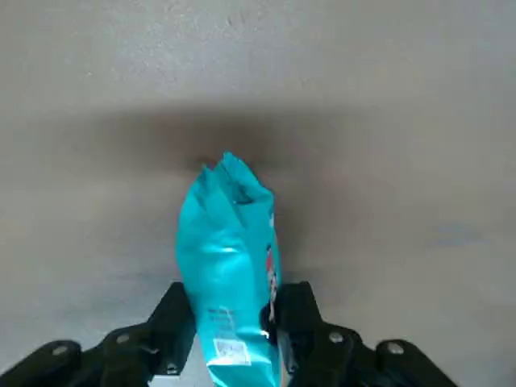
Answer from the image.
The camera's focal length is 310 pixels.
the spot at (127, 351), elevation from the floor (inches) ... 3
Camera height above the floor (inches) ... 6
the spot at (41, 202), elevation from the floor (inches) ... 0
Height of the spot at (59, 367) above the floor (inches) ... 3
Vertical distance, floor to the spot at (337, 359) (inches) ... 3
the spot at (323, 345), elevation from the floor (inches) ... 3
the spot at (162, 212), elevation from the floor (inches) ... 0
